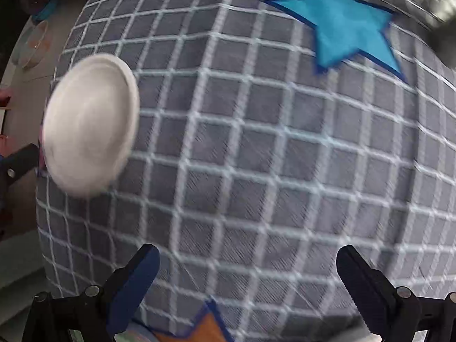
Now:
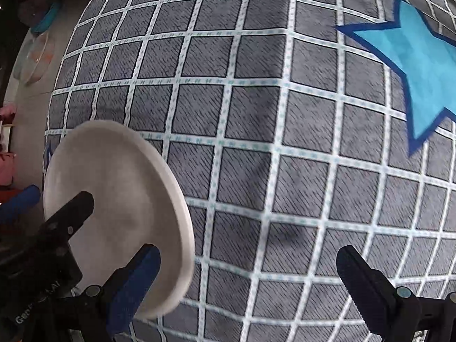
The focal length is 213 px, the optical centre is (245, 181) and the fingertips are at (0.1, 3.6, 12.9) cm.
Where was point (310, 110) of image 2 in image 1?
[232, 49]
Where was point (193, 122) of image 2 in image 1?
[155, 62]
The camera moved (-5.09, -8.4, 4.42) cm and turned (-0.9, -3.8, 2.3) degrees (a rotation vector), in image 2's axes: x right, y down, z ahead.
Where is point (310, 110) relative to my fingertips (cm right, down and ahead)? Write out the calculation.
Match in image 1: (232, 49)
Lens distortion: too large to triangulate
Depth by eye ≈ 13.6 cm
Right of the camera ≈ 4.4 cm
Down from the camera ≈ -4.9 cm
From the fingertips = (right, down, depth) - fingertips = (4.4, -4.9, 13.6) - (0.1, 3.6, 12.9) = (4.3, -8.5, 0.7) cm
Would closing now pinch that exact spot? no
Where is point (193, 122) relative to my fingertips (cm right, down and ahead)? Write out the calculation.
Match in image 1: (155, 62)
Lens distortion: too large to triangulate
Depth by eye ≈ 14.6 cm
Right of the camera ≈ -3.8 cm
Down from the camera ≈ -4.2 cm
From the fingertips = (right, down, depth) - fingertips = (-3.8, -4.2, 14.6) - (0.1, 3.6, 12.9) = (-3.9, -7.8, 1.7) cm
Would closing now pinch that exact spot? no
